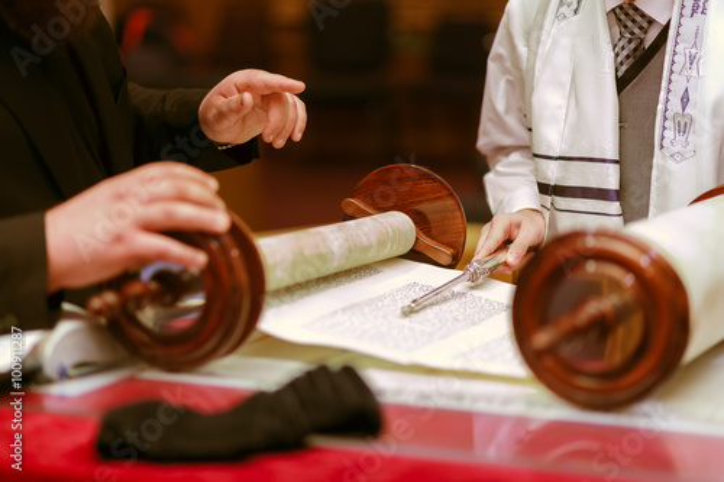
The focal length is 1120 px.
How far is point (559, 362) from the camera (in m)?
1.220
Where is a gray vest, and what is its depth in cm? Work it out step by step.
Location: (639, 138)
Edges: (629, 222), (659, 49)
Size in the image = sqrt((659 - 629)**2 + (222 - 49)**2) = 176 px
Actual size ~ 32.5 cm
Depth = focal length * actual size / size in the image = 1120 * 32.5 / 176 = 206.8 cm
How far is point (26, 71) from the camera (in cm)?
163.6
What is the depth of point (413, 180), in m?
1.764
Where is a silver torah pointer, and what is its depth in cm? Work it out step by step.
Location: (466, 275)
Edges: (403, 311), (507, 252)
Size in the image = sqrt((507 - 403)**2 + (311 - 252)**2) = 120 px
Actual size ~ 17.6 cm
Depth = focal length * actual size / size in the image = 1120 * 17.6 / 120 = 164.3 cm
